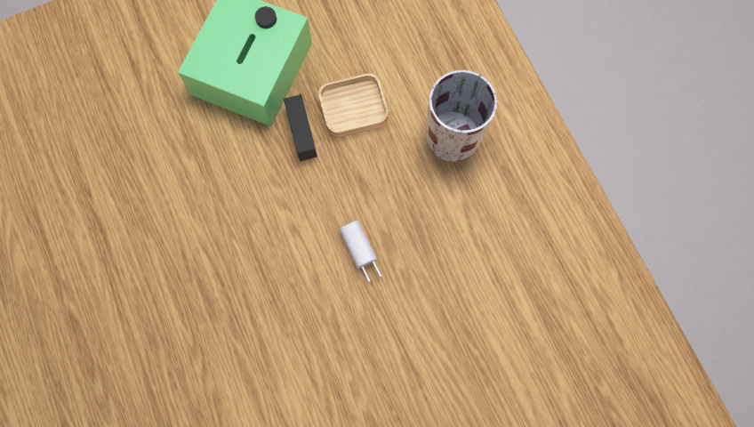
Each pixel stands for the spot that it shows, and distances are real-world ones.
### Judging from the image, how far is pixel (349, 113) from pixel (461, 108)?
about 5 inches

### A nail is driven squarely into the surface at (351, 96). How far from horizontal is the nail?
about 90 deg

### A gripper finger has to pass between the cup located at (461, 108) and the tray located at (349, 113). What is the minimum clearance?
about 2 inches

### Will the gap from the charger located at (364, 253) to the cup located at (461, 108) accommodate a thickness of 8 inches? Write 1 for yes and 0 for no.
0

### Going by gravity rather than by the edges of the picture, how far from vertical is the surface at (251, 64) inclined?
about 90 deg

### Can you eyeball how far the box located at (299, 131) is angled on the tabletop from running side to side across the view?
about 75 deg

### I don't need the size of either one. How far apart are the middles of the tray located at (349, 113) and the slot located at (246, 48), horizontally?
about 5 inches

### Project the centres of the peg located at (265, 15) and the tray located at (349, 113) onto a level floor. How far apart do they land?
about 5 inches

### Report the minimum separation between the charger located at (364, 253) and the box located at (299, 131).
about 3 inches

